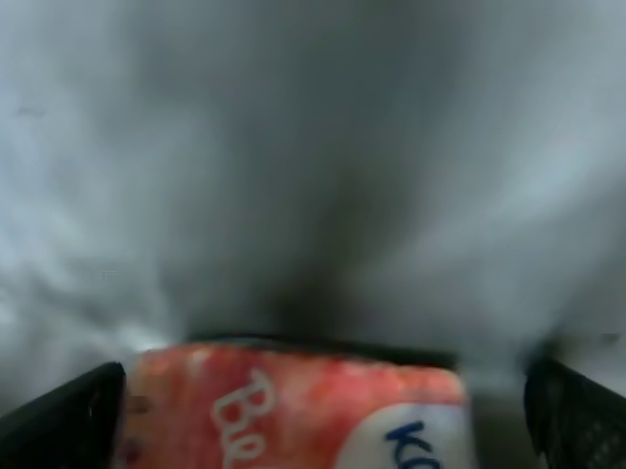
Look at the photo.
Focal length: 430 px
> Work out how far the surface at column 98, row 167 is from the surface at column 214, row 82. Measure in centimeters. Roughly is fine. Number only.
3
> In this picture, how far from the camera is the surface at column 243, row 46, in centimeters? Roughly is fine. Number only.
7
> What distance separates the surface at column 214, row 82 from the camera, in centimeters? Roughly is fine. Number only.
7
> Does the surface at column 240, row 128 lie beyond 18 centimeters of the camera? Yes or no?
no
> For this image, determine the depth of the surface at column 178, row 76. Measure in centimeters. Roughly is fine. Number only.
7
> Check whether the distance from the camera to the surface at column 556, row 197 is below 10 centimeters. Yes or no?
yes
